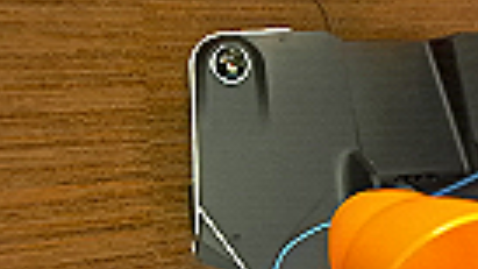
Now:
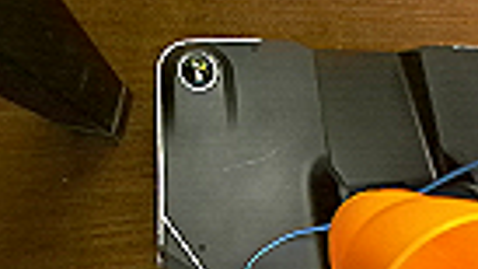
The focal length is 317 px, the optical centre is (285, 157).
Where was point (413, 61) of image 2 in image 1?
[444, 48]
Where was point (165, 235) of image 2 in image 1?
[200, 225]
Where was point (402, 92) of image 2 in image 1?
[433, 82]
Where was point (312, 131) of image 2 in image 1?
[342, 122]
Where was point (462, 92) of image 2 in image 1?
out of view
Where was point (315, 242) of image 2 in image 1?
hidden
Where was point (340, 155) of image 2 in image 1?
[371, 146]
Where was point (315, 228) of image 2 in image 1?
hidden
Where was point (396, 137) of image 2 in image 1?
[426, 128]
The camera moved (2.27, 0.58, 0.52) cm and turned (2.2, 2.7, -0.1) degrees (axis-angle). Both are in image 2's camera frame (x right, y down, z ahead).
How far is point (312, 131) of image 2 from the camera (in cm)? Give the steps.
Match in image 1: (342, 122)
Lens distortion: small
Without the rotation = (342, 122) rotated by (-2.2, -2.7, 0.1) degrees = (327, 135)
Parallax in x = 327 - 312 = 15 px
Pixels from centre = 327 - 285 = 42 px
Depth = (focal length * move right - pixels from centre * move ahead) / parallax = (317 * 2.27 - 42 * 0.52) / 15 = (719.59 - 21.84) / 15 = 697.75 / 15 = 46.5 cm
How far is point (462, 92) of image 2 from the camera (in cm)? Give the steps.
Match in image 1: out of view, so can't triangulate
Depth ~ 53.8 cm
